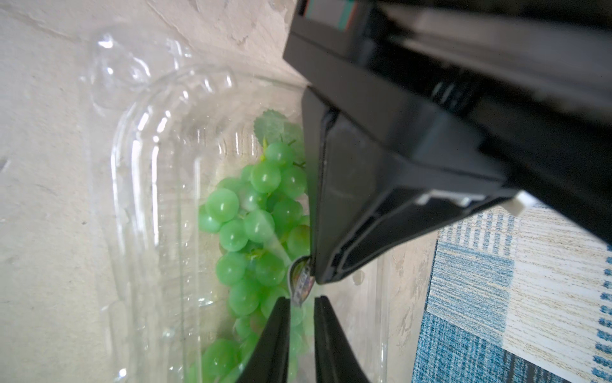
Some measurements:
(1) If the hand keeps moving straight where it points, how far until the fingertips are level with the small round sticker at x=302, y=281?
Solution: 12 millimeters
